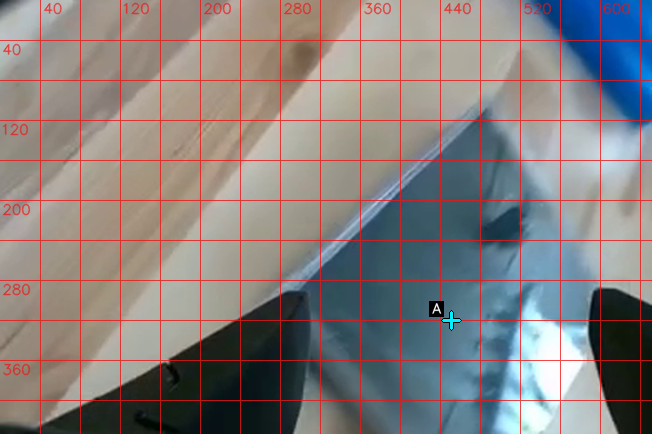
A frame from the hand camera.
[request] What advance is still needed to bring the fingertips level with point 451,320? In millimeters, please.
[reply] 144
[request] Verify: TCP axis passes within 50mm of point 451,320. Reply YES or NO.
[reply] NO.
